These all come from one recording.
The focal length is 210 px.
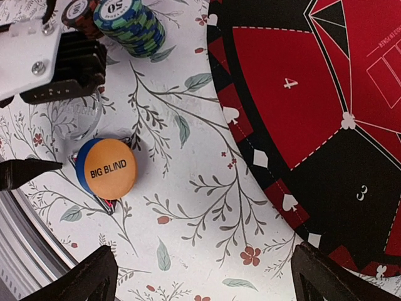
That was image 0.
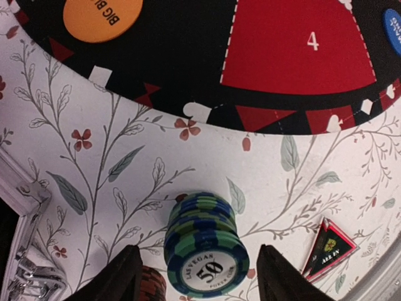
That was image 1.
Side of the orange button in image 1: left.
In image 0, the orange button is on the left.
